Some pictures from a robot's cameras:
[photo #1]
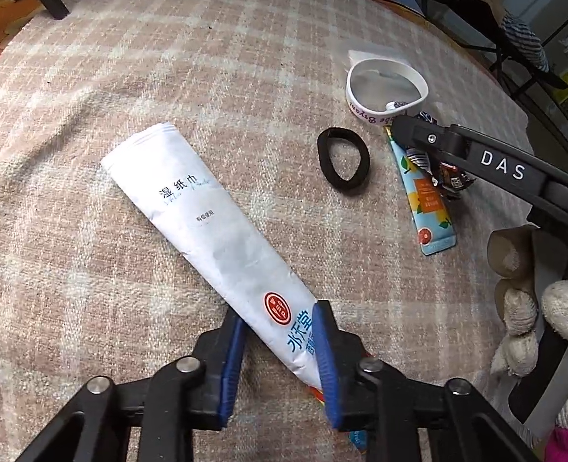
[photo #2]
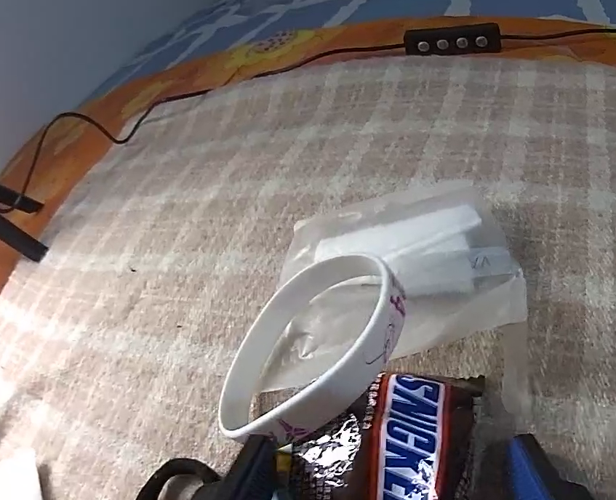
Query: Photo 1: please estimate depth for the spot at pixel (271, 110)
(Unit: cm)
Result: Approx. 16.3 cm
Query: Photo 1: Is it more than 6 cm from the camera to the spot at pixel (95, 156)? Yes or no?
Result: Yes
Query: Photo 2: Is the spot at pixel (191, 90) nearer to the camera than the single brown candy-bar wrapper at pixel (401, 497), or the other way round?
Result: The single brown candy-bar wrapper at pixel (401, 497)
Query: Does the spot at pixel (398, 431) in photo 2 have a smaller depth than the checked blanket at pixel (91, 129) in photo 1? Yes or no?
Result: Yes
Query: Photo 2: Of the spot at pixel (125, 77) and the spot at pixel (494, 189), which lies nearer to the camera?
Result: The spot at pixel (494, 189)
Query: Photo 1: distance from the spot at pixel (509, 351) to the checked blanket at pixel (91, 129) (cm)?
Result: Approx. 26.2 cm
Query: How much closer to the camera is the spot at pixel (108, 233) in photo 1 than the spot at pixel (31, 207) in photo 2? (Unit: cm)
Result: 27.2 cm
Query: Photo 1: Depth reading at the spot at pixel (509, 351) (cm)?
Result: Approx. 12.7 cm
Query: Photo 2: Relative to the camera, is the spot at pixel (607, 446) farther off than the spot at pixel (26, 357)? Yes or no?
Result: No
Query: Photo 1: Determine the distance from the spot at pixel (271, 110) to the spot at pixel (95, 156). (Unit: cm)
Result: Approx. 10.0 cm
